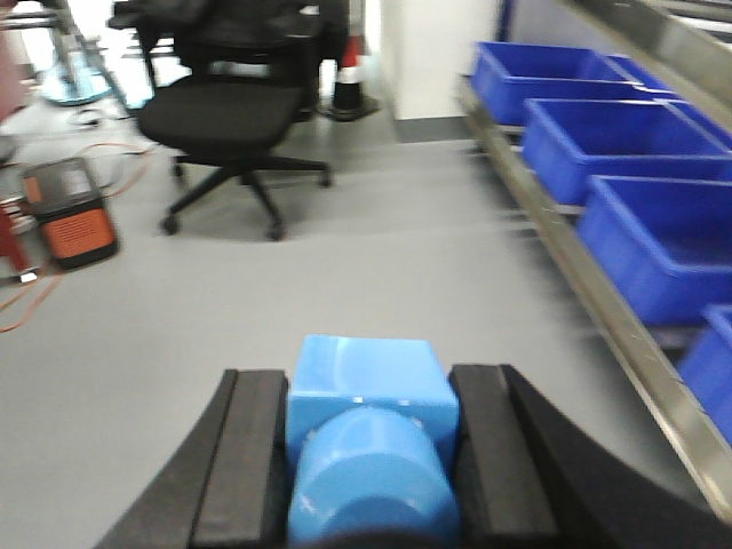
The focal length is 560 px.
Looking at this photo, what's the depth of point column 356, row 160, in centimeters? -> Around 236.5 centimeters.
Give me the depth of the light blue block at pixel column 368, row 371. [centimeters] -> I'd say 10.9 centimeters.
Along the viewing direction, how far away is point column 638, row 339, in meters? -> Depth: 1.137 meters.
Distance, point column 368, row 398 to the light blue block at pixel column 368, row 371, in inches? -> Just about 0.3 inches.
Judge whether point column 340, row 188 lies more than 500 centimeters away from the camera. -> no
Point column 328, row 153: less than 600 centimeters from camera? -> yes
